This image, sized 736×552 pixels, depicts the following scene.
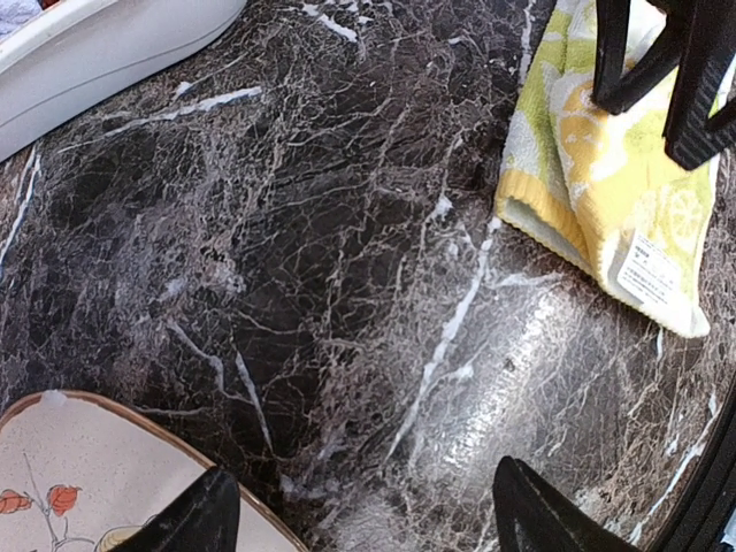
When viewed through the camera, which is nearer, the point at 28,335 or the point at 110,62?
the point at 110,62

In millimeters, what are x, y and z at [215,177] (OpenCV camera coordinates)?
(-63, -44, 164)

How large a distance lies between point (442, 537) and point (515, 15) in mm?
277

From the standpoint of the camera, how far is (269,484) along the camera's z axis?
0.493 ft

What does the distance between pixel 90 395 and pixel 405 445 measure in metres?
0.130

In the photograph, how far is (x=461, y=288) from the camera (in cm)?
16.3

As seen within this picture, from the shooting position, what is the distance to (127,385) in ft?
0.499

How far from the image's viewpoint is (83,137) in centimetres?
16.3

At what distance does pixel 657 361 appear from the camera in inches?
6.40

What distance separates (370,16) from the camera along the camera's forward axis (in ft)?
0.578

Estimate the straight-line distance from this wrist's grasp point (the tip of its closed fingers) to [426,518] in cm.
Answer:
8.4

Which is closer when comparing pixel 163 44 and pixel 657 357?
pixel 163 44

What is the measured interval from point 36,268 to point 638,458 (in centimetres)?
32.9

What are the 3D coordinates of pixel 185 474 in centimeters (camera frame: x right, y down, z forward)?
(-6.5, 7.5, 12.7)

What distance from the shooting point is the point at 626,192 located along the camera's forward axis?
142 millimetres

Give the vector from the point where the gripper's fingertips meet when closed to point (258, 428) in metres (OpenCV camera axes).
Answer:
(-0.044, 0.009, 0.061)

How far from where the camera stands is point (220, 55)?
17.1 cm

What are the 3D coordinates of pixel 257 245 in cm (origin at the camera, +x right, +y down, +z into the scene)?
(-4.2, -1.3, 16.1)

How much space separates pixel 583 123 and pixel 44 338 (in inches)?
10.58

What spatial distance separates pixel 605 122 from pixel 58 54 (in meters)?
0.223

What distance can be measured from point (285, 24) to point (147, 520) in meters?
0.249

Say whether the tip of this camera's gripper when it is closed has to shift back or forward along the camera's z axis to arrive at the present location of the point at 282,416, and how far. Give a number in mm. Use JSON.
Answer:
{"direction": "forward", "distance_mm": 62}

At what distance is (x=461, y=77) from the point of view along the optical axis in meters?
0.174

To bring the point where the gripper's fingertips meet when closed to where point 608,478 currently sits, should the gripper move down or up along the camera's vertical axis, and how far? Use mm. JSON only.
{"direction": "down", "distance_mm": 49}
